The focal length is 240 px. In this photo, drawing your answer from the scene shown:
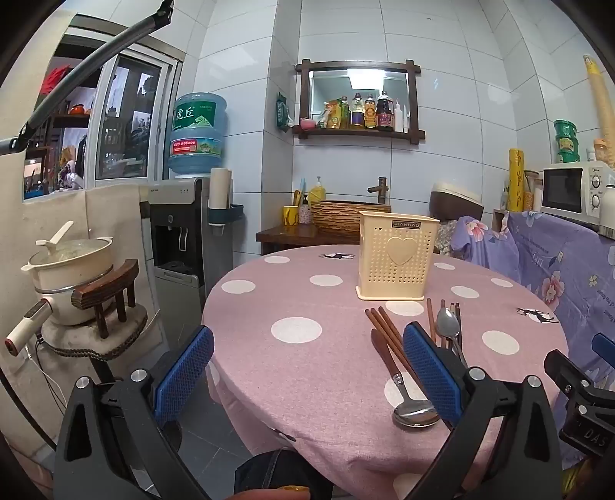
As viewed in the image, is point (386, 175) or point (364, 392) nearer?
point (364, 392)

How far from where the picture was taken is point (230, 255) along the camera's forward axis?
1.155 m

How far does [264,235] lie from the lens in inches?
40.25

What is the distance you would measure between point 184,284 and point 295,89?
1.300m

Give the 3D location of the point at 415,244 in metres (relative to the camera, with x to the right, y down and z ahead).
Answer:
(0.186, -0.023, 0.380)

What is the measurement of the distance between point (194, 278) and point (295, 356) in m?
0.802

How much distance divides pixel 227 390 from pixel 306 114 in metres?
1.442

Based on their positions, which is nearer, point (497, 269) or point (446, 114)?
point (497, 269)

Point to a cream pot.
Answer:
(71, 265)

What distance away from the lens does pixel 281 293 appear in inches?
17.28

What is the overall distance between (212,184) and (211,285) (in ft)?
1.480

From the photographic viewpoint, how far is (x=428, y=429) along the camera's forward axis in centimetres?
14.8

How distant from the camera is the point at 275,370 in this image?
0.238 meters

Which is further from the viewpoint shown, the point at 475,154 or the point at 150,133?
the point at 475,154

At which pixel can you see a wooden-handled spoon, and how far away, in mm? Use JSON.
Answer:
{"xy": [400, 381], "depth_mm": 216}

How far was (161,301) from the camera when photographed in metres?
1.023

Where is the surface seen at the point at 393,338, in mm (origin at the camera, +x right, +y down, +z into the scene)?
(112, 106, 285)

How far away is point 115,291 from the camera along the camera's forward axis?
0.389 m

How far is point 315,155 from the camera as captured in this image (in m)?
1.317
